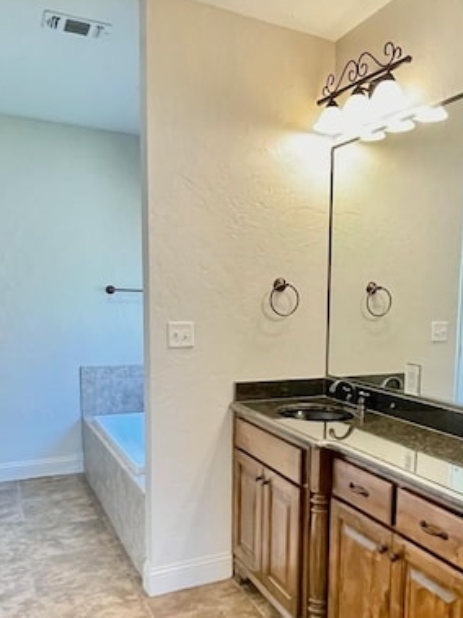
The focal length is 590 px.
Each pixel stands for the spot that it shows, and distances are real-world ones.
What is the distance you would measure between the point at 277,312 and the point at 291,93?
104 centimetres

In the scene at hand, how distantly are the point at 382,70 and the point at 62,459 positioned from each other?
359 cm

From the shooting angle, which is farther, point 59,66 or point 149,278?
point 59,66

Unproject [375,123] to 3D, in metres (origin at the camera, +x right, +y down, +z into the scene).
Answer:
(0.66, -0.81, 2.69)

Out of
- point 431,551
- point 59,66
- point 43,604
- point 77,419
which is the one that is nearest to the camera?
point 431,551

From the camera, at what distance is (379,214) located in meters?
2.85

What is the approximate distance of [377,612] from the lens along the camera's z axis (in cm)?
181

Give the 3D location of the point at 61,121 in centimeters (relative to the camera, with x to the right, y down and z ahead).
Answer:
(-118, -130, 462)

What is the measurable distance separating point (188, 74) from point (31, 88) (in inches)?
63.0

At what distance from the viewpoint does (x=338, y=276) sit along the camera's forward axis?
298cm

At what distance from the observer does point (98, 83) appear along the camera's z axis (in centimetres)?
382

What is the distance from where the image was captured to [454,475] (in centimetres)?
168

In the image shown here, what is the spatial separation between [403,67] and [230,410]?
1.70 m

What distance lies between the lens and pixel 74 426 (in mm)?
4710

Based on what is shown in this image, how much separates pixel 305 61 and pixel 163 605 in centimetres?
266

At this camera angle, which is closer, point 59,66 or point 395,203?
point 395,203

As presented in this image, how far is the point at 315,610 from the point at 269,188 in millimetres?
1886

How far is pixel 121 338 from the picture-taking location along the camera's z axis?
190 inches

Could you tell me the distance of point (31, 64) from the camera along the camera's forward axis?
3.59 meters

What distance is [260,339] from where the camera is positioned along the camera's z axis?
290 cm

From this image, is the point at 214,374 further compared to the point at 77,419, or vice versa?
the point at 77,419

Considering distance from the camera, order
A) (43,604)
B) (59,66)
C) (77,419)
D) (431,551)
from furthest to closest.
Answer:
(77,419) > (59,66) > (43,604) > (431,551)

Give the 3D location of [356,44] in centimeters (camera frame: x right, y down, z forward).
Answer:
(60, -122, 287)
